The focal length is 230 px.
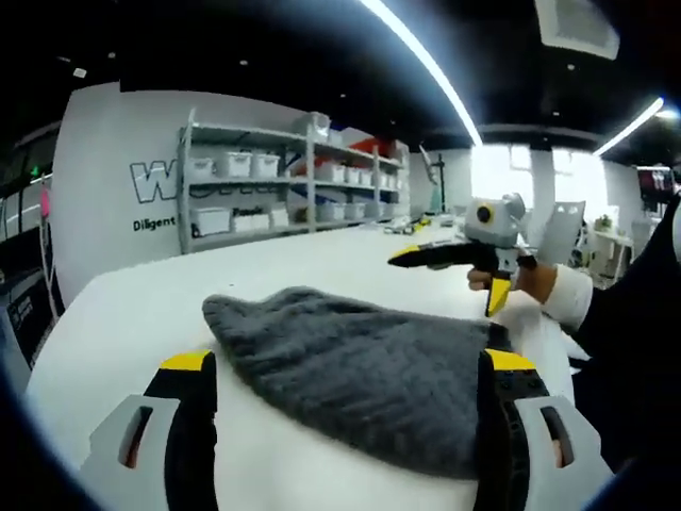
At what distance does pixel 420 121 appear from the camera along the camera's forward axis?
3.869 metres

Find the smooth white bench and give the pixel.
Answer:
[137, 309]

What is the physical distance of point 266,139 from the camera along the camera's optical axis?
2.419 meters

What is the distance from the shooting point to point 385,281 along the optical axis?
1.543ft

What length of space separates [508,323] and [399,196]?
4.868 meters

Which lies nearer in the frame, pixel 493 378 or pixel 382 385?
pixel 493 378

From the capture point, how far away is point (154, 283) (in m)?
0.453

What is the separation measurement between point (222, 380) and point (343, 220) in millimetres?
3087

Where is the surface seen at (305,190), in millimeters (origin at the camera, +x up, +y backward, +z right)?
(999, -3348, -593)

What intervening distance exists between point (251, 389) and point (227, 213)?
2.431 m

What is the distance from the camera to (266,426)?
132 mm

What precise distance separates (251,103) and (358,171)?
196.7 cm

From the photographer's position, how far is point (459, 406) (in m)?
0.120

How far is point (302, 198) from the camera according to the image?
11.245 ft

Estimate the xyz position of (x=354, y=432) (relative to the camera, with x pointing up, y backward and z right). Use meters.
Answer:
(-0.121, -0.119, 0.007)

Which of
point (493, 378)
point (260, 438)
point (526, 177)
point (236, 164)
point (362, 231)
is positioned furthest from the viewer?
point (526, 177)

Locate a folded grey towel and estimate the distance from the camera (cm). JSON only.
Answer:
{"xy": [362, 367], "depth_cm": 17.7}

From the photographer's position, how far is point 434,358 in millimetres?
183

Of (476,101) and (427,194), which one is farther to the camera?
(427,194)
